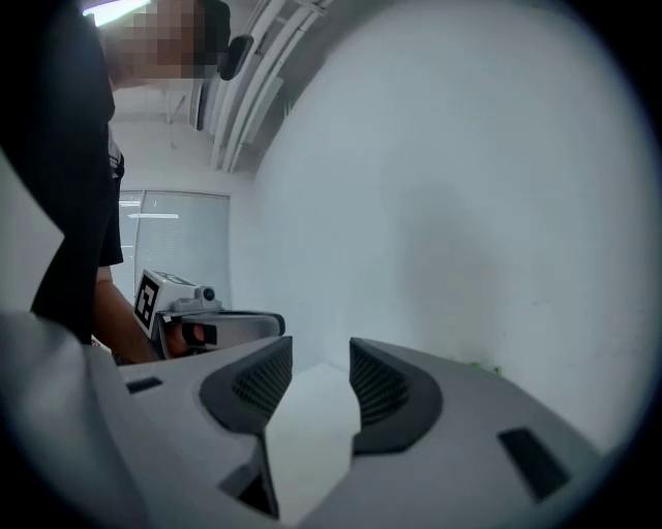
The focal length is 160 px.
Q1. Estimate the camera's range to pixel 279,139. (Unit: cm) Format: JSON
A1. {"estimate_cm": 123.8}

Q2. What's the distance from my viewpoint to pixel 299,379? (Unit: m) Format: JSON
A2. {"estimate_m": 0.598}

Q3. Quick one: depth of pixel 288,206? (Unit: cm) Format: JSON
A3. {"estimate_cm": 104.6}

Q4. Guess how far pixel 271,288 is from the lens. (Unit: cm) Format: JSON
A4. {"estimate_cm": 128.3}

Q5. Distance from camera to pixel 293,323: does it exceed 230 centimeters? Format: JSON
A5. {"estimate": false}

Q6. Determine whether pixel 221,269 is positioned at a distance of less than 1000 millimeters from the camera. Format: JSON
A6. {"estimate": false}

